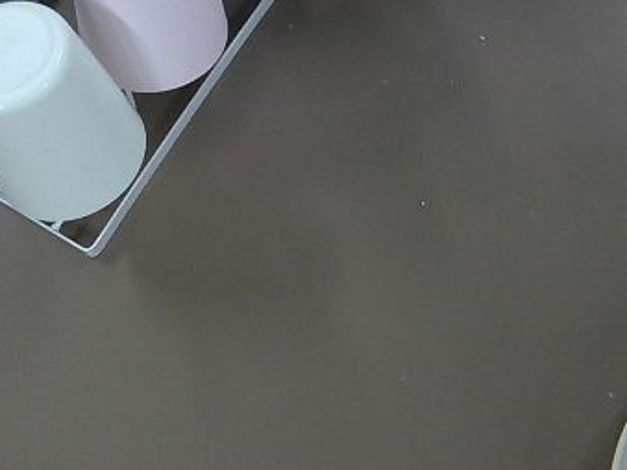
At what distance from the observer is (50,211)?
39.3 centimetres

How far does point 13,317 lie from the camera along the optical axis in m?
0.474

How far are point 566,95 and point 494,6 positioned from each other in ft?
0.230

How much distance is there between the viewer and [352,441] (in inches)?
18.08

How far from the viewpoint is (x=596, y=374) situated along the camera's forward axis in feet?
1.545

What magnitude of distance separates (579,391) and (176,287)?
0.222 m

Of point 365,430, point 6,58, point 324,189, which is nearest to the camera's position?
point 6,58

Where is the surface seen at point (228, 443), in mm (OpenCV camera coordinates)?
(-45, 109, 458)

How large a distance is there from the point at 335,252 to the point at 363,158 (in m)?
0.059

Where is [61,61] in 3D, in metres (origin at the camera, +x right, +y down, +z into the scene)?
(-0.101, -0.069, 0.337)

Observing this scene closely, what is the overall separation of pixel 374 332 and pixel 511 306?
0.248ft

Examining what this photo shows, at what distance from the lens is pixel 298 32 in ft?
1.705

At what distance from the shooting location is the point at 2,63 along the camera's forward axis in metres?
0.335

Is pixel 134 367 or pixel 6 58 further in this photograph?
pixel 134 367

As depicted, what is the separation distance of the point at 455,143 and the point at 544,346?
123mm

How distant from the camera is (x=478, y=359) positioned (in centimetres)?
47.1

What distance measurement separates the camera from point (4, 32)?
33.9 cm

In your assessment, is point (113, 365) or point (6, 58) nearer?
point (6, 58)

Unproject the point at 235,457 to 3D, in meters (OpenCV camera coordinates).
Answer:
(-0.041, 0.116, 0.456)

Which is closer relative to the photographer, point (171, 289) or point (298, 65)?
point (171, 289)

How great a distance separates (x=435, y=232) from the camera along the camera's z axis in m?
0.489

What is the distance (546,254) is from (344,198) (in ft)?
0.376

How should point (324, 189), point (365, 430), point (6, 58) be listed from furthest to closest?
1. point (324, 189)
2. point (365, 430)
3. point (6, 58)
